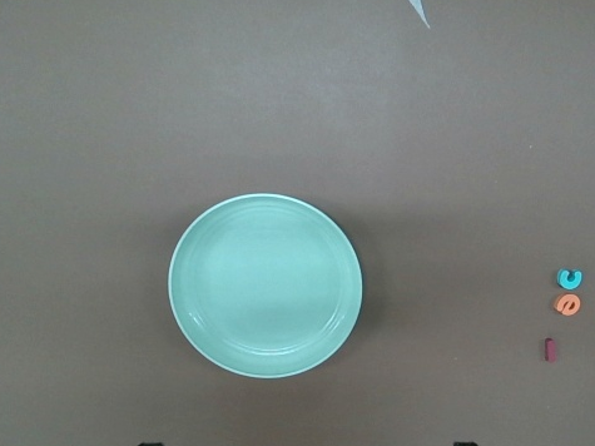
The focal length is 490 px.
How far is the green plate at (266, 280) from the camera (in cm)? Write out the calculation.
True size: about 19.6 cm
Edge pixels: (169, 286), (361, 286)
Size in the image = 361 - 169 = 192 px
Depth = focal length * true size / size in the image = 490 * 19.6 / 192 = 50.0 cm
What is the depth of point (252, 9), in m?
0.454
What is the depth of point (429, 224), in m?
0.515
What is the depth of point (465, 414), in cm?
57.5
